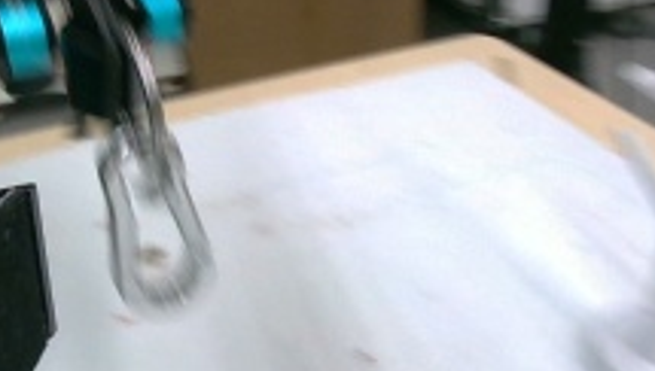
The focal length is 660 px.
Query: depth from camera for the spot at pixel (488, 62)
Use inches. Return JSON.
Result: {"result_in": 26.6}
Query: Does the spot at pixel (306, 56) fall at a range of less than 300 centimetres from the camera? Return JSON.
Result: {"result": true}
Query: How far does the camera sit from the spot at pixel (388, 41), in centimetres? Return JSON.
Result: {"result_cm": 220.9}
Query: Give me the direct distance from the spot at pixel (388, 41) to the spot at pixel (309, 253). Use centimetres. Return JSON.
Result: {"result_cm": 188.4}
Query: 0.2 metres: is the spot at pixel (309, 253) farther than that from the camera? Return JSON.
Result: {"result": true}
